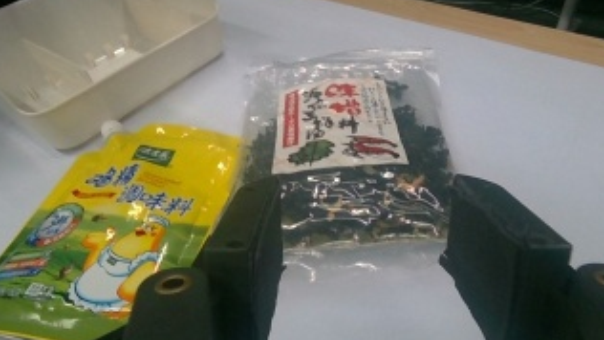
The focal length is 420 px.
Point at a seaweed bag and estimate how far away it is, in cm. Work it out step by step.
Location: (343, 134)
Endpoints: (245, 163), (445, 139)
Span in pixels = √((445 - 245)² + (163 - 139)²) = 201 px
Actual span ≈ 15.8 cm
Distance from the camera = focal length × actual span / span in pixels = 420 × 15.8 / 201 = 33.0 cm
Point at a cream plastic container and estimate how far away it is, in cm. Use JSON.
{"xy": [79, 50], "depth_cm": 47.2}
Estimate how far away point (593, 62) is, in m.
0.443
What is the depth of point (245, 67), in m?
0.463
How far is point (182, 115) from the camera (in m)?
0.412
